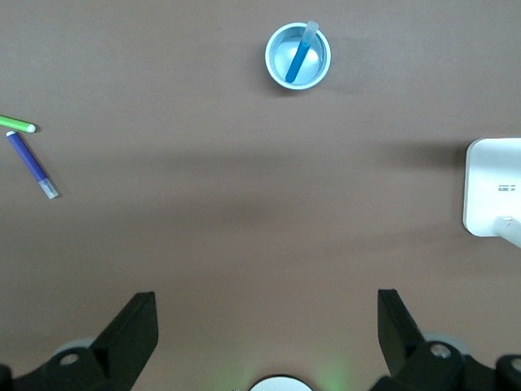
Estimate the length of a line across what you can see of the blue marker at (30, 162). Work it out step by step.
Physical size ≈ 13.4 cm
Edges: (9, 131), (54, 196)
Apparent size = √((54 - 9)² + (196 - 131)²) = 79 px
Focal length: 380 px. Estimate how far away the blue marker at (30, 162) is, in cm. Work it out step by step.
Distance = focal length · physical size / apparent size = 380 · 13.4 / 79 = 64.5 cm
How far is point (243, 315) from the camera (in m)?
0.693
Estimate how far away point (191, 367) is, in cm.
71.6
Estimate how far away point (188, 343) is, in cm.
70.8
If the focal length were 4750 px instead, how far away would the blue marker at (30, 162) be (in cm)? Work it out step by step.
Distance = focal length · physical size / apparent size = 4750 · 13.4 / 79 = 805.7 cm
